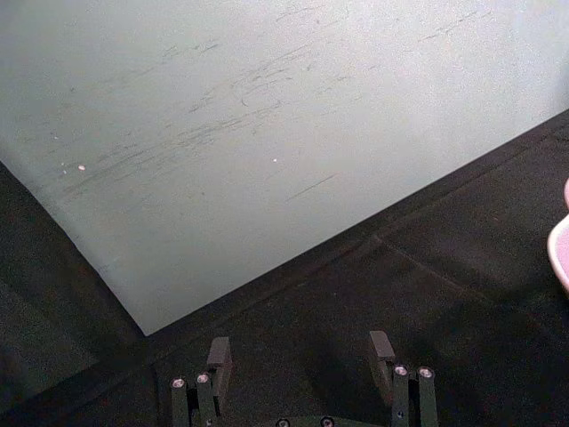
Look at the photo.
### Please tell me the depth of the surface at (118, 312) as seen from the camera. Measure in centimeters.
Approx. 67.0cm.

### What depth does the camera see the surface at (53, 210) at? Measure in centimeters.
Approx. 62.0cm.

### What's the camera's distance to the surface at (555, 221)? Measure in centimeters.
Approx. 34.9cm.

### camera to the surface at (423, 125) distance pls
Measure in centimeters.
Approx. 82.7cm.

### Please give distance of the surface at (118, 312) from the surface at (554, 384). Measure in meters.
Approx. 0.671m.

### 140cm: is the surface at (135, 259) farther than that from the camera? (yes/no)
No.

